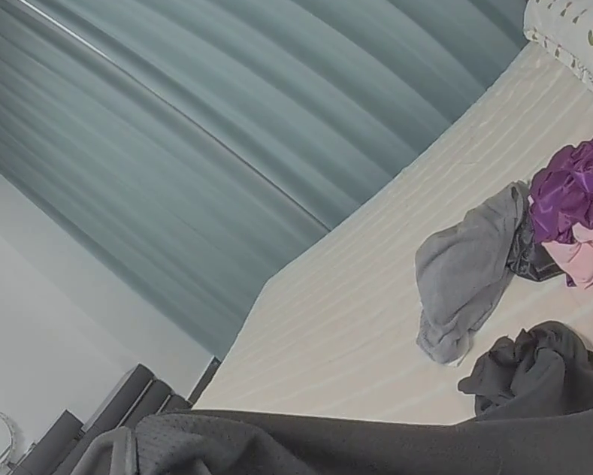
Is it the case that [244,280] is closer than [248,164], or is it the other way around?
[248,164]

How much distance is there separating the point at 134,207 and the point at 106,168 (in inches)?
12.89

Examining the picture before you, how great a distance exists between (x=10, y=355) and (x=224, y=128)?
2.333 m

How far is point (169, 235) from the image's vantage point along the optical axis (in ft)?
8.209

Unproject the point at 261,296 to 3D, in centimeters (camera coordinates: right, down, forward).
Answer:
(-16.2, 28.3, 190.3)

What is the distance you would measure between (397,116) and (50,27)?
1922 millimetres

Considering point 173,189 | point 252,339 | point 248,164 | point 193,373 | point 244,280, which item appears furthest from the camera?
point 193,373

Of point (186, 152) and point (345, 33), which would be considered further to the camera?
point (186, 152)

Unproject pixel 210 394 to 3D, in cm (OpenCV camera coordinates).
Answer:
(-29.5, 60.3, 142.0)

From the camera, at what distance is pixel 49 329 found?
2614 millimetres

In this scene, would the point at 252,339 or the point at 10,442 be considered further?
the point at 10,442

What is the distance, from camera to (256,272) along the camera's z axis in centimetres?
247.0

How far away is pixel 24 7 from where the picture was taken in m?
1.706

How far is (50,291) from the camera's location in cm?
256.8

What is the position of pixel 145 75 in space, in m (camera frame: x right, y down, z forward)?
(-0.742, -0.868, 1.858)

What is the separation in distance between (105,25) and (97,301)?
2.012 m

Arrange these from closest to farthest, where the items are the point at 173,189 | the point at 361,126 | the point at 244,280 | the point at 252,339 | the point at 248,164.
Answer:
the point at 252,339 < the point at 361,126 < the point at 248,164 < the point at 173,189 < the point at 244,280

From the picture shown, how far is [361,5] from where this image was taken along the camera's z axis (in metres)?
1.484

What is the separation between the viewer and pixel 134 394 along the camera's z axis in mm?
2572

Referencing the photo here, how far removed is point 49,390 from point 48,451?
0.580m

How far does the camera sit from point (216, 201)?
2.228 meters

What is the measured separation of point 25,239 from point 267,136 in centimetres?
211.4

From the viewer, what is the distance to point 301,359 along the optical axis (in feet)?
3.534
